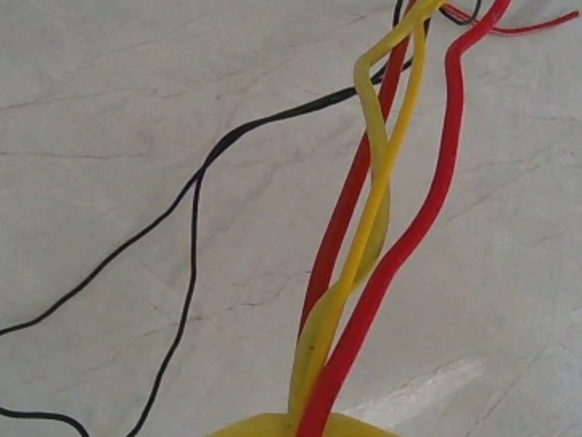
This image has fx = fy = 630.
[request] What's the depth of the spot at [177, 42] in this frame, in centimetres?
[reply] 25 centimetres
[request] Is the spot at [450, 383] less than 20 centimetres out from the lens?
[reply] no
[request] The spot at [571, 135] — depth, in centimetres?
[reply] 31 centimetres
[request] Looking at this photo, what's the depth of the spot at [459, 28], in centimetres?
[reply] 29 centimetres
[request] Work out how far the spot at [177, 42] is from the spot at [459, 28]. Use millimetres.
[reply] 133 millimetres
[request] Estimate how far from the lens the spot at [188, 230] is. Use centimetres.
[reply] 25 centimetres
